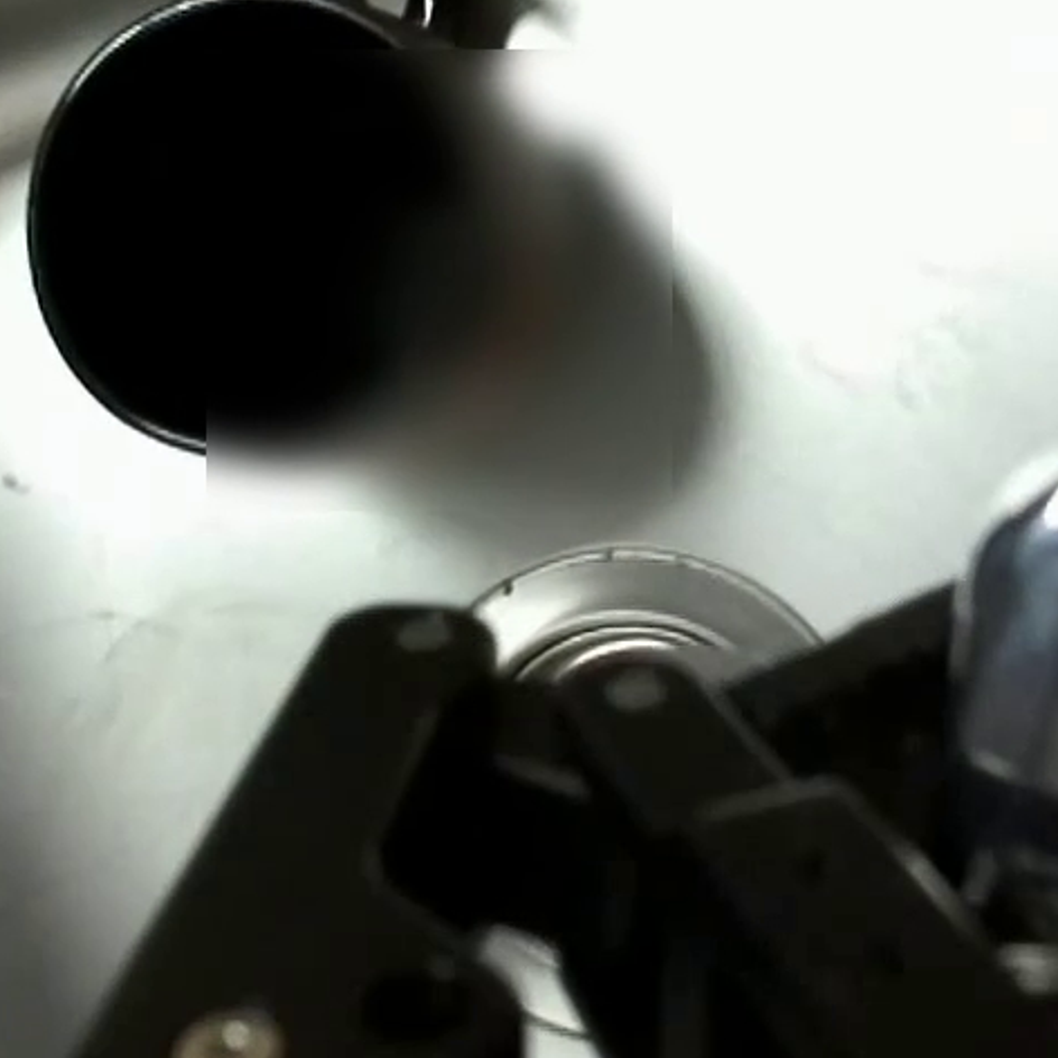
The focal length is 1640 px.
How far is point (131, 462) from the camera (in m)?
0.41
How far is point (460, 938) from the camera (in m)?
0.10
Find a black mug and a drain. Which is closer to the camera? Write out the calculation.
Black mug: pixel (227, 211), depth ≈ 30.8 cm
Drain: pixel (619, 608), depth ≈ 40.2 cm
Comparison: 30.8 < 40.2
Answer: black mug
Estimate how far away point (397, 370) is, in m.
0.30
